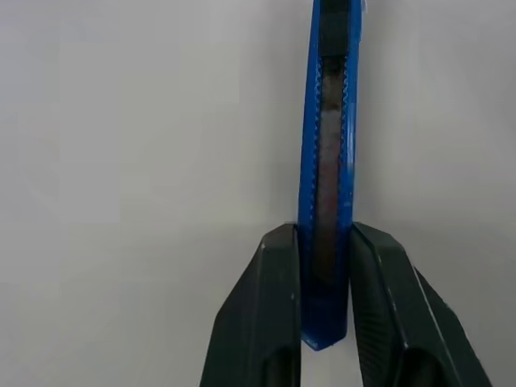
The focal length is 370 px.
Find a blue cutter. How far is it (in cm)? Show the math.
Location: (328, 170)
Edge pixels: (301, 164), (353, 167)
Apparent size = √((353 - 301)² + (167 - 164)²) = 52 px
True size ≈ 1.3 cm
Distance from the camera = focal length · true size / apparent size = 370 · 1.3 / 52 = 9.2 cm
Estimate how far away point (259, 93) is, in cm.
11.8
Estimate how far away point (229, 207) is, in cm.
10.9
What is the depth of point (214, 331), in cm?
6.3
